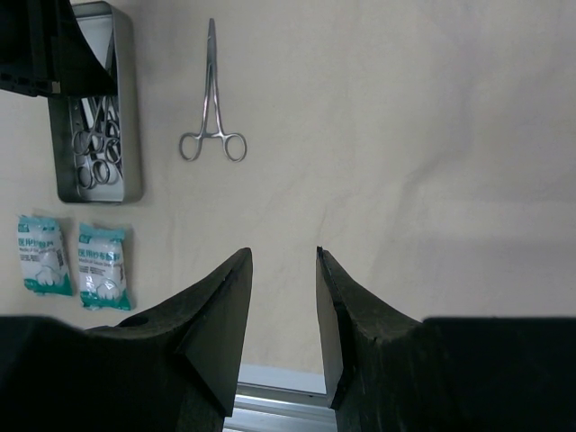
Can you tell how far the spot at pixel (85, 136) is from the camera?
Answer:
The spot at pixel (85, 136) sits about 39 centimetres away.
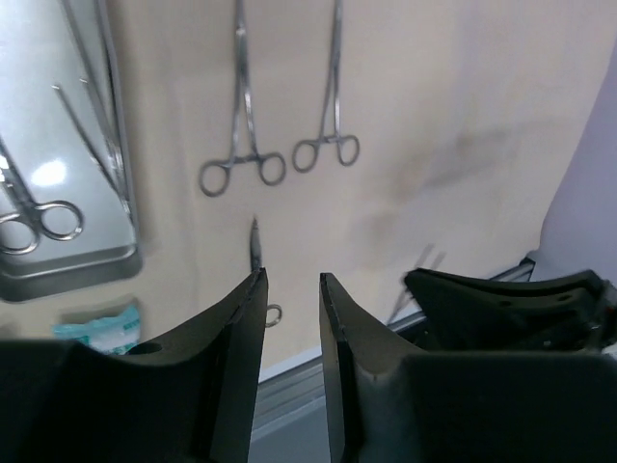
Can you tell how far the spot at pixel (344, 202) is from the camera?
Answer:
The spot at pixel (344, 202) sits about 38 centimetres away.
